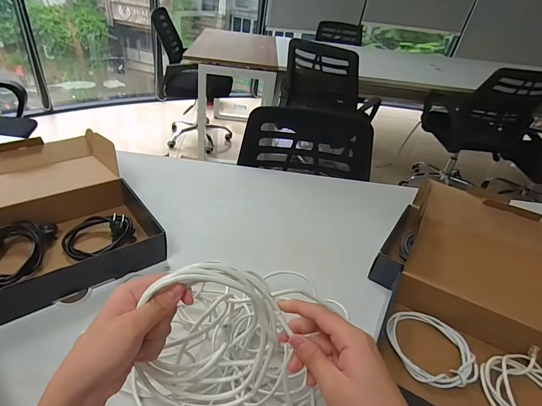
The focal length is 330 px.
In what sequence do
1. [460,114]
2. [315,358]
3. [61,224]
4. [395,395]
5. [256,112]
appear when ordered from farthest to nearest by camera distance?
1. [460,114]
2. [256,112]
3. [61,224]
4. [315,358]
5. [395,395]

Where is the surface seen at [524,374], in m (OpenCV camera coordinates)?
(0.430, 0.297, 0.591)

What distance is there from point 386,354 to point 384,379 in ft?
1.157

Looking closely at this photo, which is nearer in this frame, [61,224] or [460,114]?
[61,224]

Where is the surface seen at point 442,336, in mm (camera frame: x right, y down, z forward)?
(309, 247, 622)

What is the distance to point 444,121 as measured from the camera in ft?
7.734

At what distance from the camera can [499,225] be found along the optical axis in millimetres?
769

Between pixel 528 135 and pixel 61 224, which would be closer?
pixel 61 224

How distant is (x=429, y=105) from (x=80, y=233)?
2.402 meters

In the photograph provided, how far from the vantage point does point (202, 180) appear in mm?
1002

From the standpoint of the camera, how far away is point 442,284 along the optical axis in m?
0.654

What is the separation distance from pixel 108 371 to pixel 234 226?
0.658 m

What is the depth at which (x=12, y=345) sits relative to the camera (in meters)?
0.504

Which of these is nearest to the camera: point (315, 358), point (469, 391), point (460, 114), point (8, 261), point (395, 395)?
point (395, 395)

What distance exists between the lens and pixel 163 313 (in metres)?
0.285

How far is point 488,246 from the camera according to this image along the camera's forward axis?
2.437 feet

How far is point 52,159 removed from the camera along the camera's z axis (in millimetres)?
878

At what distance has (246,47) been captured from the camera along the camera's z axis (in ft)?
7.795

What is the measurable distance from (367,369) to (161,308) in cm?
18.1

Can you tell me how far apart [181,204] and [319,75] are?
1302mm

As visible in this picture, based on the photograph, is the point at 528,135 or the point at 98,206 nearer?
the point at 98,206

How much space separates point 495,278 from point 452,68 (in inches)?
86.95

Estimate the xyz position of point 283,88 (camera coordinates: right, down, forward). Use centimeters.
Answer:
(6.6, -68.8, 209.9)
